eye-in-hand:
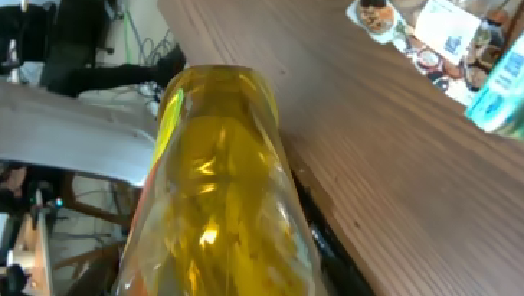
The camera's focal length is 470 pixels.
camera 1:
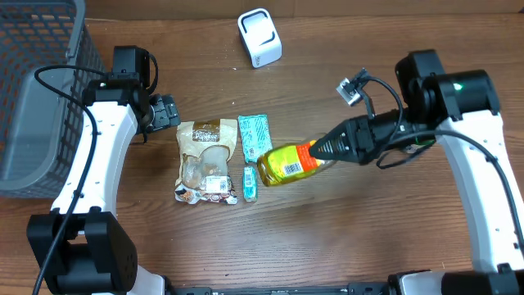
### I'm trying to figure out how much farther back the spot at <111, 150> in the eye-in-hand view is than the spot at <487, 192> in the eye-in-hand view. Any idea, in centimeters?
about 6.6cm

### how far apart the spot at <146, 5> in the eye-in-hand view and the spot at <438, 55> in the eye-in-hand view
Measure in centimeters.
about 352.6cm

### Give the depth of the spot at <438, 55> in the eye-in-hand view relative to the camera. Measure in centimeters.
about 39.5cm

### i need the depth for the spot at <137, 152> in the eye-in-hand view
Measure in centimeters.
about 45.5cm

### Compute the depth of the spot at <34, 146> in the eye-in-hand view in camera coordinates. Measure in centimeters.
about 40.3cm

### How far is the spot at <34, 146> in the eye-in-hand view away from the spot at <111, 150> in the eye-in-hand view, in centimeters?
about 7.0cm

